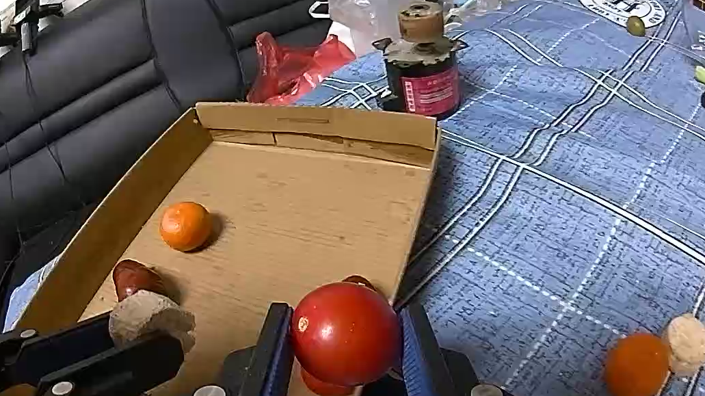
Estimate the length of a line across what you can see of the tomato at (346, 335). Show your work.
Real span ≈ 2.9 cm
Opposite edges: (329, 283), (363, 386)
Span in the image = √((363 - 329)² + (386 - 283)²) = 108 px
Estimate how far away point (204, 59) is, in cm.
97.0
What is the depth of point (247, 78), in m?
1.00
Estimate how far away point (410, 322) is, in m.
0.11
